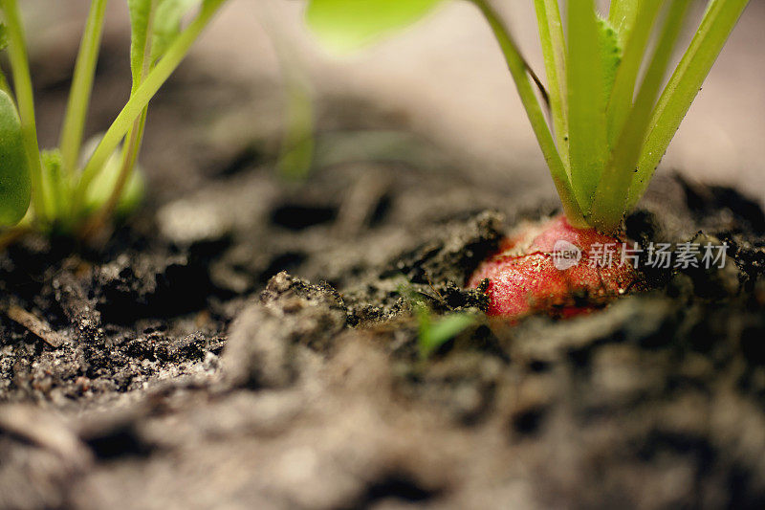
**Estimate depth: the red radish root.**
Approx. 10.2 centimetres

